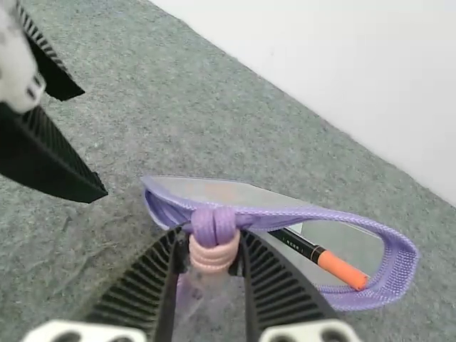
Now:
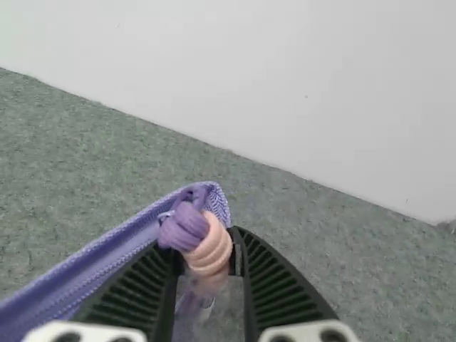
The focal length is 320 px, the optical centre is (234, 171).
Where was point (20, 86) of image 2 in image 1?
[174, 28]
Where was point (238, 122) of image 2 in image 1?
[368, 107]
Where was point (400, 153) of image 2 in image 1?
out of view
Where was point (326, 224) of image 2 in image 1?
[436, 238]
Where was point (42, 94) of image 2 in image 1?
[190, 39]
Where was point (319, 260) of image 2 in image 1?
[421, 270]
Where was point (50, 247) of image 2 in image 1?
[178, 173]
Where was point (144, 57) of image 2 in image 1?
[295, 21]
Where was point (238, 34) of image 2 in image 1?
[404, 13]
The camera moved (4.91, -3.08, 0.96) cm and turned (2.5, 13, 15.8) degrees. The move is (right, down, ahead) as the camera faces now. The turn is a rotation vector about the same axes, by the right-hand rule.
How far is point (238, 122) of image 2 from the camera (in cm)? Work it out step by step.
Same point in image 1: (368, 107)
Lens distortion: small
Corrected for the turn = (368, 107) rotated by (-2.5, -13, -15.8) degrees = (270, 102)
Disparity in x = 270 - 238 = 32 px
Pixels from centre = 270 - 234 = 36 px
Depth = (focal length * move right - pixels from centre * move ahead) / disparity = (320 * 4.91 - 36 * 0.96) / 32 = (1571.2 - 34.56) / 32 = 1536.64 / 32 = 48.0 cm
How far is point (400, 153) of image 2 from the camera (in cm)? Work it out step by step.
Same point in image 1: out of view, so can't triangulate
Depth ≈ 47.7 cm
